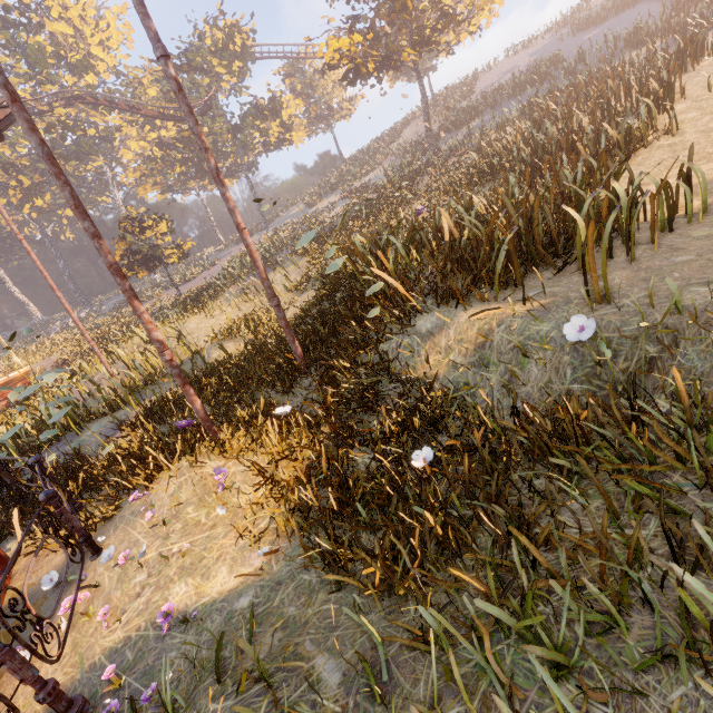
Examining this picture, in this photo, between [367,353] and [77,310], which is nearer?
[367,353]

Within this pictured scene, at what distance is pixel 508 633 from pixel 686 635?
2.35ft

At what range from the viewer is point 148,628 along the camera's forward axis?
137 inches

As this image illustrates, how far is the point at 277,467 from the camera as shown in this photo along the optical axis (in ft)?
15.1

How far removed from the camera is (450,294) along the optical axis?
5.13 m

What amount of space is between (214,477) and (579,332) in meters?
4.32

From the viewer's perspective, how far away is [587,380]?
347 cm

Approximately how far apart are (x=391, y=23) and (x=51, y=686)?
27.7 m

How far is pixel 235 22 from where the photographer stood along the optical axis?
111 ft

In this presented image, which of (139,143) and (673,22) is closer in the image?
(673,22)

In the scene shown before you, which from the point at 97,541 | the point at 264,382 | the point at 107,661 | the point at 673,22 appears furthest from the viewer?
the point at 673,22

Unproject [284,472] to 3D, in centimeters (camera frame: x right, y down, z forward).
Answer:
(-88, 142, 436)

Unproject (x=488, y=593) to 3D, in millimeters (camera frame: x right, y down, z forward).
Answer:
(682, 1223, 1842)

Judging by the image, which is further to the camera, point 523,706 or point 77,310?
point 77,310

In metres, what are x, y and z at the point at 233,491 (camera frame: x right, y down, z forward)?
(-1.60, 1.76, 4.64)

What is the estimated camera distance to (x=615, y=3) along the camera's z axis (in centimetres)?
3316

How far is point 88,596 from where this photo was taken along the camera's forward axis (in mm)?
3734

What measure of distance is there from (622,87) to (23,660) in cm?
2490

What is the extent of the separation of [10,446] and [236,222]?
309 inches

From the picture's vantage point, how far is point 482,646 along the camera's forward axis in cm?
177

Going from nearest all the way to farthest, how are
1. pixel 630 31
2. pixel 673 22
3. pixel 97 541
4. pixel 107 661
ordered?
pixel 107 661 < pixel 97 541 < pixel 673 22 < pixel 630 31

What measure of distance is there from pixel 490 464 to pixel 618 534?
1.37m

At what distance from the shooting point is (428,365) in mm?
4789
